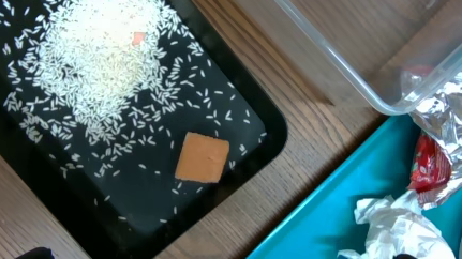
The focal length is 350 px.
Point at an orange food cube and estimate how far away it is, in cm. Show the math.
Position in the image: (204, 154)
Endpoints: (196, 181), (208, 137)
Span in pixels = sqrt((208 - 196)**2 + (181 - 137)**2) = 46 px
Physical span ~ 3.8 cm
Distance = focal length * physical span / span in pixels = 350 * 3.8 / 46 = 28.9 cm
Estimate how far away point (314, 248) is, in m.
0.32
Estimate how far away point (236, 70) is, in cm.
29.2
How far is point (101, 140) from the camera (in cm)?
30.2
